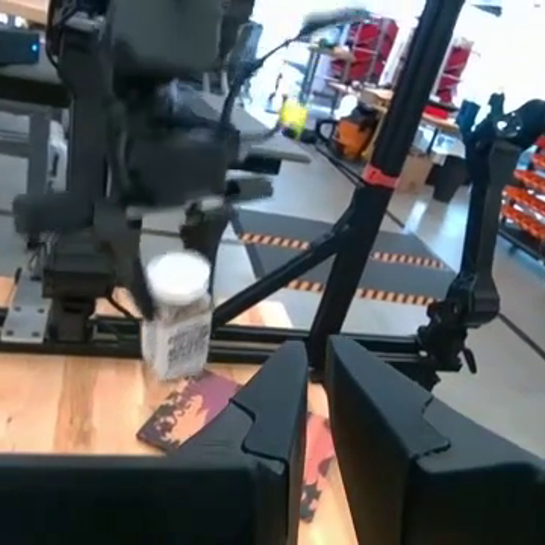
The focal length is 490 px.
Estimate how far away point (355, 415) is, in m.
0.080
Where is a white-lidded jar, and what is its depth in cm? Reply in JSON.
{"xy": [177, 270], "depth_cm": 35.6}
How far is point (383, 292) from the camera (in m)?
2.764
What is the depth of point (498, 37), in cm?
449.1
